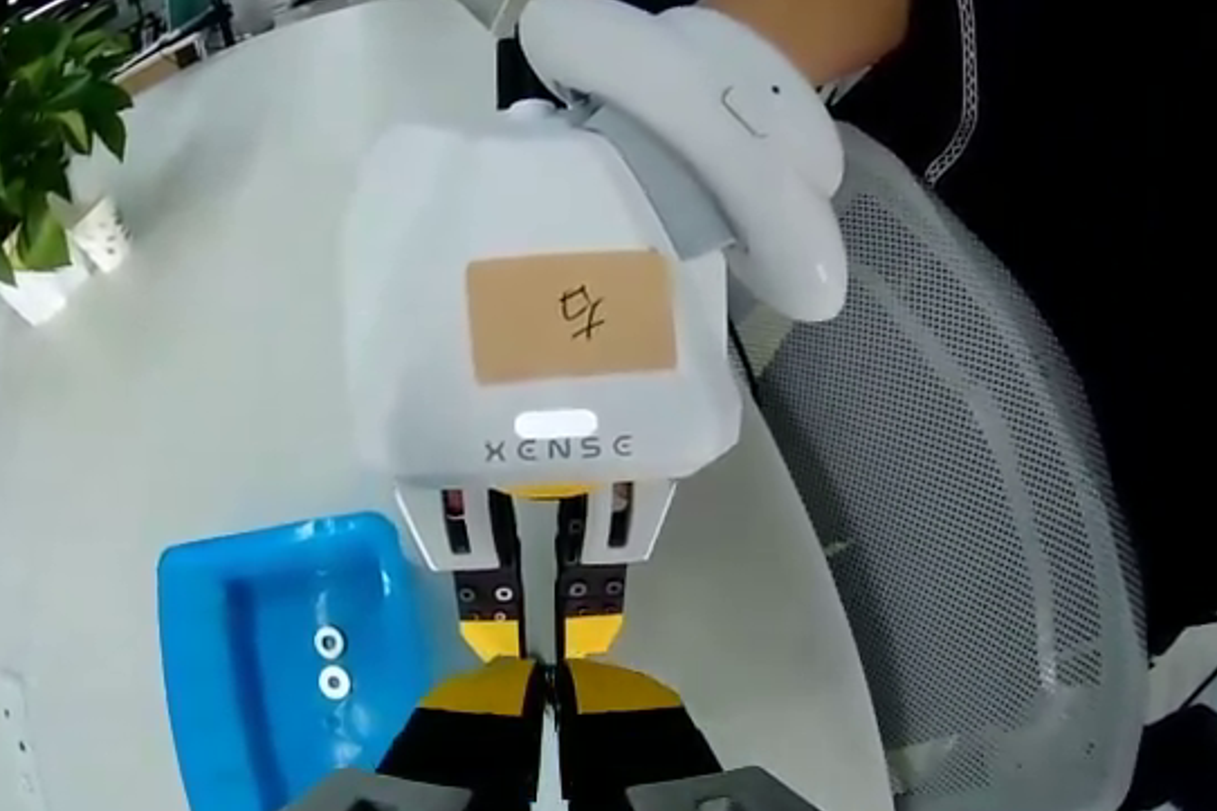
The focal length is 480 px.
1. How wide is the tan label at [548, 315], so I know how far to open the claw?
1.4 centimetres
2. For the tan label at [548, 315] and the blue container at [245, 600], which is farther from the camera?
the blue container
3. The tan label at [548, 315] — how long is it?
2.4 centimetres
